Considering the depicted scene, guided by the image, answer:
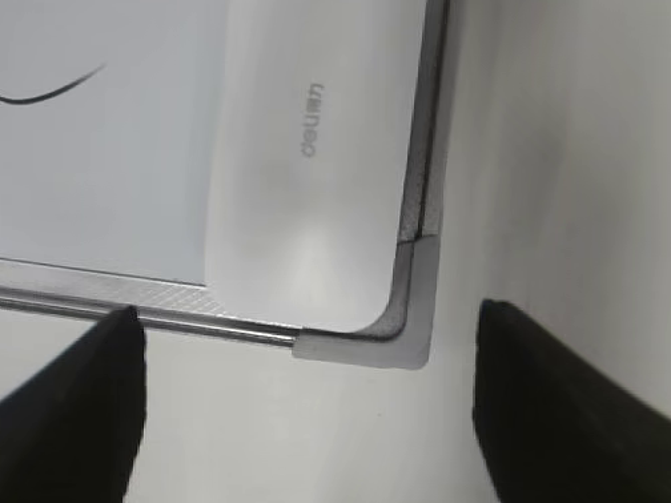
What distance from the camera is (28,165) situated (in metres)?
0.236

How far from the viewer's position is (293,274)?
20.4 centimetres

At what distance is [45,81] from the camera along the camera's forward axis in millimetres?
232

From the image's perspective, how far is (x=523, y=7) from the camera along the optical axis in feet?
0.743

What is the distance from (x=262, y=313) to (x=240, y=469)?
74mm

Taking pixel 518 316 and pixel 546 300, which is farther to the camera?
pixel 546 300

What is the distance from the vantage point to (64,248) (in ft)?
0.780

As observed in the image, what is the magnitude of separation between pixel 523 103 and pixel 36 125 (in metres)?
0.175

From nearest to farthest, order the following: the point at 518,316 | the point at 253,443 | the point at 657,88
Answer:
the point at 518,316 < the point at 657,88 < the point at 253,443

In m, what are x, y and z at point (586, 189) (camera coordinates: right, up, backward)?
(0.087, 0.022, -0.231)

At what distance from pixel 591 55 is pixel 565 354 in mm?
159

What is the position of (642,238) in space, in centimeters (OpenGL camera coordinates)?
(10.6, 0.5, -23.1)

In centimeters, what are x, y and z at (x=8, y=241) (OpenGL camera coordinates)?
(-12.1, 0.4, -23.9)

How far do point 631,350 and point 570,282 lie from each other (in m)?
0.031

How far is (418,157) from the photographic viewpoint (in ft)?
0.727

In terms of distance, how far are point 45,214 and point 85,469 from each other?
0.168 m

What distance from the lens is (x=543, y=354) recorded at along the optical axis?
10.1cm

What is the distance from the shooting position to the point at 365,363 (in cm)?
22.9

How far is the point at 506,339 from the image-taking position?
10.6 cm

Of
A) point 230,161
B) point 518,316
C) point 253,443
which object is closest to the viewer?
point 518,316

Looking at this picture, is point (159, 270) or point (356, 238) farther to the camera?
point (159, 270)

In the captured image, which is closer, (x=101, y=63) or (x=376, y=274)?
(x=376, y=274)

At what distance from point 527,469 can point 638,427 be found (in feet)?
0.076
